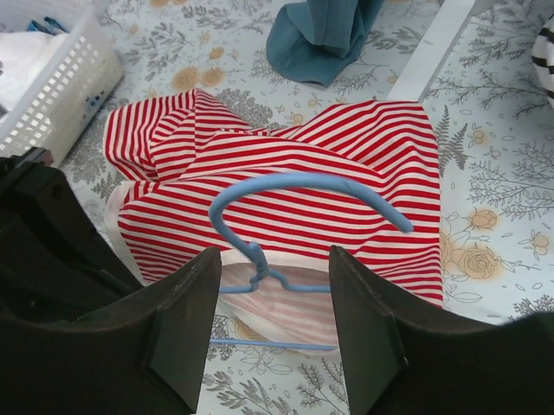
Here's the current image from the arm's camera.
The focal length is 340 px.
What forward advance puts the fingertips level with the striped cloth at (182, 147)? 199 mm
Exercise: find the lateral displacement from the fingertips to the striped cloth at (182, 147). left by 99 mm
